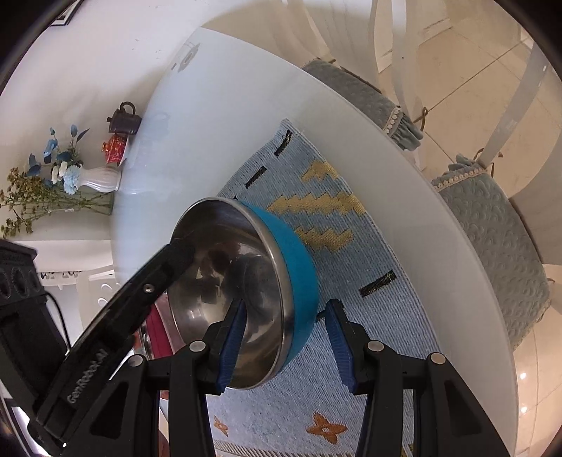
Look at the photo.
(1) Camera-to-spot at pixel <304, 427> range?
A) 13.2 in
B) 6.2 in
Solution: B
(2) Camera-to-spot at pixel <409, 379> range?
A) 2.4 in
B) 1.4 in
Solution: A
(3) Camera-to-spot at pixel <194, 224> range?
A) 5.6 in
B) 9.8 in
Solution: A
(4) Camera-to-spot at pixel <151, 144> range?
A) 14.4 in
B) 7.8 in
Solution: A
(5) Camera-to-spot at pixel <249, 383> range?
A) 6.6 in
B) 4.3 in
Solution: B
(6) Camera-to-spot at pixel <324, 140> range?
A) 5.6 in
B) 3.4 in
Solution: A
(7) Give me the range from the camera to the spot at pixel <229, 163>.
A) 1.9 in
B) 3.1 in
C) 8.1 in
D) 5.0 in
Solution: C
